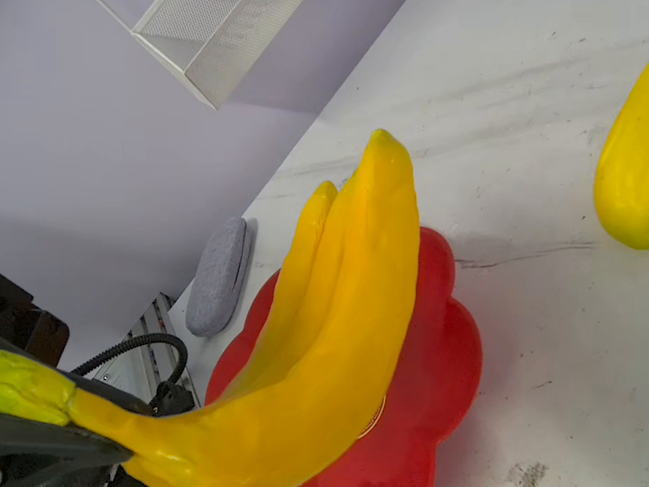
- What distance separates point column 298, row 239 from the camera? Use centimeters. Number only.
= 27.7
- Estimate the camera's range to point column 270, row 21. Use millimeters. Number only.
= 530
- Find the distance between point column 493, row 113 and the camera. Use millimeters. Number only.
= 435
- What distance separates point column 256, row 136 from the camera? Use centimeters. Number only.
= 70.6
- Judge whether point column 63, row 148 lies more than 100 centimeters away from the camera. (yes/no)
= No
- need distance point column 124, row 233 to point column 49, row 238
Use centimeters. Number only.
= 9.2
